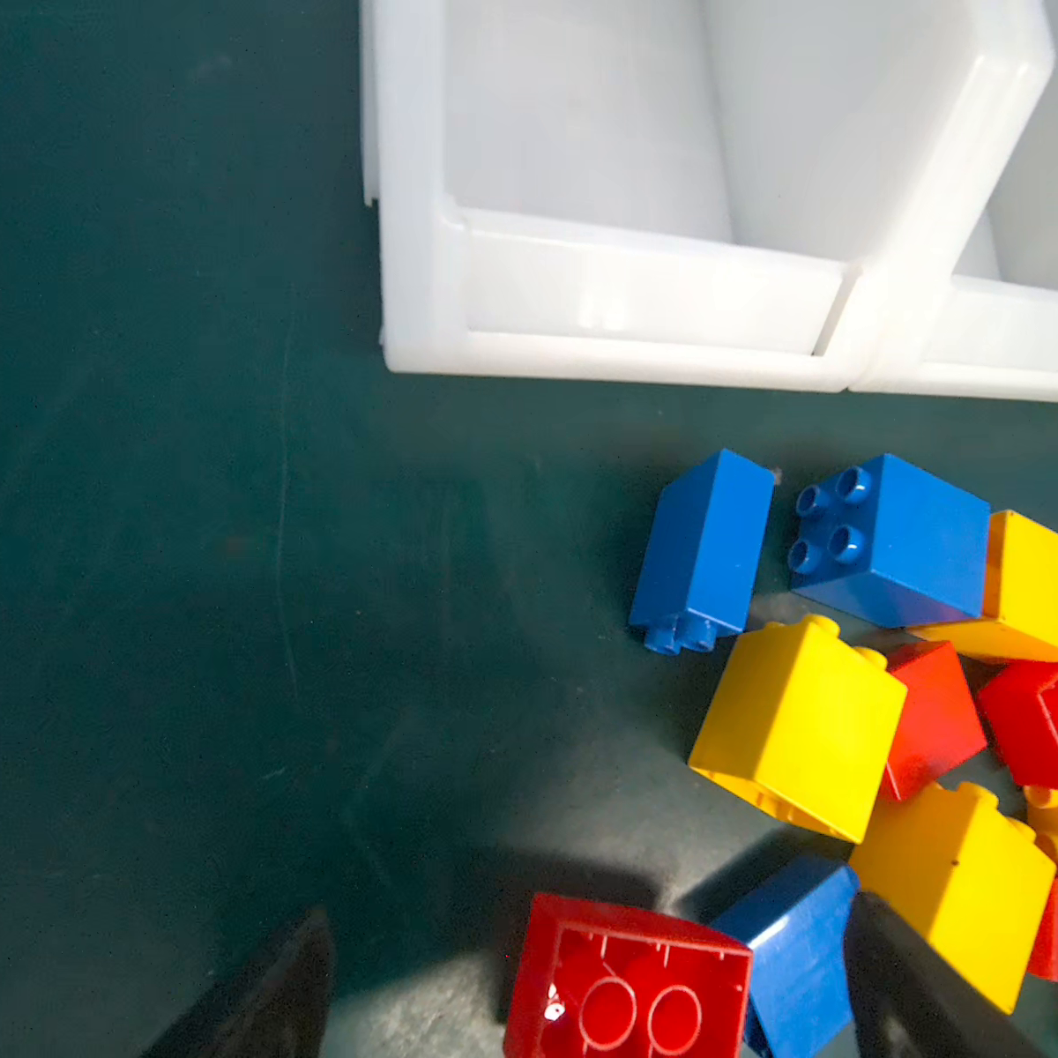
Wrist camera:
Tell me the width of the narrow blue lego located at [714, 504] in the real world. Report lengths in millimetres.
28mm
Pick the nearer of the blue brick located at [890, 548] and the red lego located at [632, 982].
the red lego
How long is the narrow blue lego located at [714, 504] in actual size, in millimetres?
45mm
